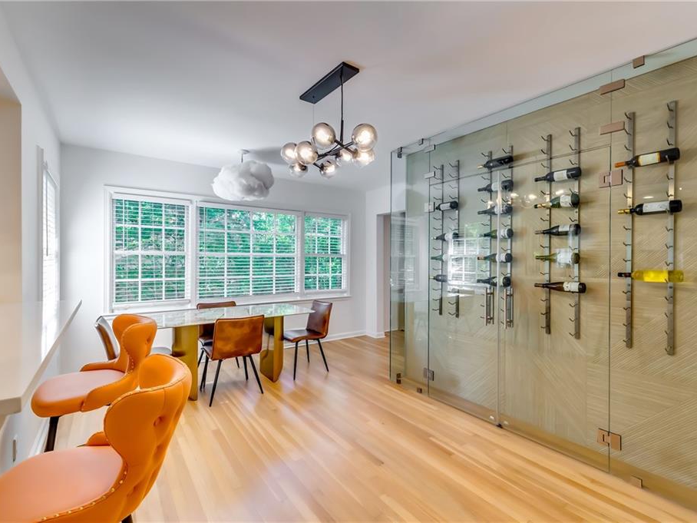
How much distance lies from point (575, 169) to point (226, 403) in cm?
346

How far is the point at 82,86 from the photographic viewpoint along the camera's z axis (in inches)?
99.2

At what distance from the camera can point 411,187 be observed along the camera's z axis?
379cm

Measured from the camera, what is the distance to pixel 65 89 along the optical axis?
101 inches

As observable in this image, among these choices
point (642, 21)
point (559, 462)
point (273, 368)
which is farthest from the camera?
point (273, 368)

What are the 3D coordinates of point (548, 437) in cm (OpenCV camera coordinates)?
(148, 130, 257)

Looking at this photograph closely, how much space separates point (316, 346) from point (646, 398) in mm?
4105

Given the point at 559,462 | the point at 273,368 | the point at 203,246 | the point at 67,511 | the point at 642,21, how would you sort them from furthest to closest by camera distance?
the point at 203,246, the point at 273,368, the point at 559,462, the point at 642,21, the point at 67,511

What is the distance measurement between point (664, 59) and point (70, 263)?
17.5 feet

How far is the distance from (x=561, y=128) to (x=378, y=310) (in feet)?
13.7

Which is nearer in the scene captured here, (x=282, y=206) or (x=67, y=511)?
(x=67, y=511)

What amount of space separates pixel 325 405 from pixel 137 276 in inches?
111

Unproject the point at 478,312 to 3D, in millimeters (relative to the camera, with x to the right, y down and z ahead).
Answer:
(1169, 462, 3120)

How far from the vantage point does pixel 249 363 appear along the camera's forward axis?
4.49 metres

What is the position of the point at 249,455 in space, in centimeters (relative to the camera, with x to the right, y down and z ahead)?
(-68, 133, 241)

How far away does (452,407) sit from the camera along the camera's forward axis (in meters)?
3.22

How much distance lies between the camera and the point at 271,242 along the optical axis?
536 cm

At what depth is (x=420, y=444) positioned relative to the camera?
8.36 feet

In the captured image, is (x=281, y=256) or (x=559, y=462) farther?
(x=281, y=256)

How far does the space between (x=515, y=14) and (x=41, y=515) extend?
2614mm

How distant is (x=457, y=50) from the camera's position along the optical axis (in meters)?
2.06

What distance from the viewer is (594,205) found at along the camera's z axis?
2382 millimetres

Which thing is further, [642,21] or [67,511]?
[642,21]
